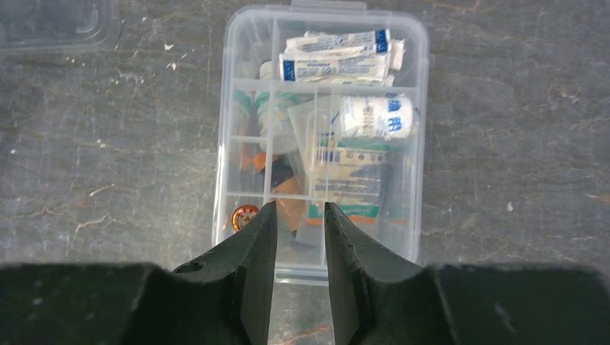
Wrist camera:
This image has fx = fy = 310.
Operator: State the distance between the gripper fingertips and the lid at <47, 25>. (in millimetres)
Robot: 435
